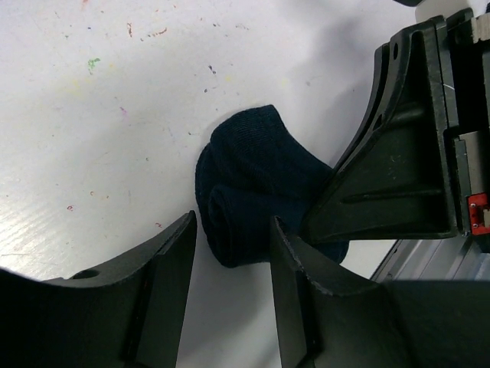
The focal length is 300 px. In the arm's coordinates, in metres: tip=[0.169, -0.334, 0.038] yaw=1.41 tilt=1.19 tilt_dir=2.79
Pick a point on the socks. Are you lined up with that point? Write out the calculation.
Socks: pixel (253, 195)
Going straight down, the gripper lands at: (222, 224)
Offset right in the picture ≈ 0.019 m
Offset up in the picture ≈ 0.018 m
Picture right, in the arm's axes = (cos(yaw), sin(yaw)) = (cos(1.41), sin(1.41)) = (0.160, 0.987)
Picture up, in the arm's axes = (-sin(yaw), cos(yaw)) = (-0.987, 0.160)
Move = offset right × picture right + offset up × picture up = 0.019 × (0.160, 0.987) + 0.018 × (-0.987, 0.160) = (-0.015, 0.022) m
New position = tip + move = (0.169, -0.334) + (-0.015, 0.022) = (0.154, -0.312) m
Length of the move = √((-0.015)² + 0.022²) = 0.027 m
Lined up (within 0.02 m)? 0.027 ≥ 0.02, so no
